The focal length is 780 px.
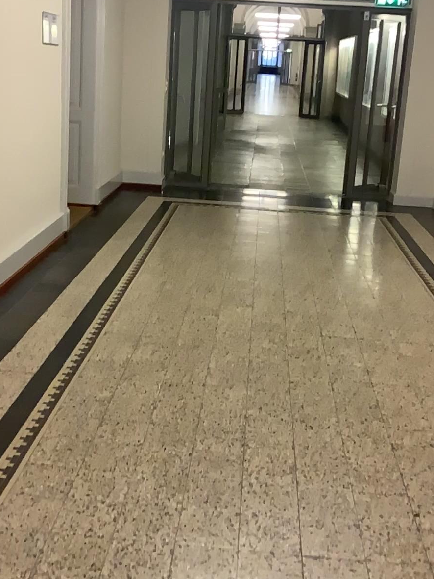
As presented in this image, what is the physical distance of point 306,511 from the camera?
2.78 m

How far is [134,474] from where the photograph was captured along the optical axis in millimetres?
2936

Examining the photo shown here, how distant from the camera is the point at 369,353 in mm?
4247

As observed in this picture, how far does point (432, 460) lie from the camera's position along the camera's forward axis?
3165 mm

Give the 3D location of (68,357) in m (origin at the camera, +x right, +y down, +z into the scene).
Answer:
(-0.74, 0.33, 3.93)

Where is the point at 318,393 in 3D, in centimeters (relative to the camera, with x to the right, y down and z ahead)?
(47, 48, 371)

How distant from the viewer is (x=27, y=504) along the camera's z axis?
271 cm

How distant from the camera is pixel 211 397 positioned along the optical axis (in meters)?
3.60

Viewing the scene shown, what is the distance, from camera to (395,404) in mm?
3641

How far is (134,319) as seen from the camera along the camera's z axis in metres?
4.50

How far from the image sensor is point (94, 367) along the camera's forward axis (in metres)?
3.83
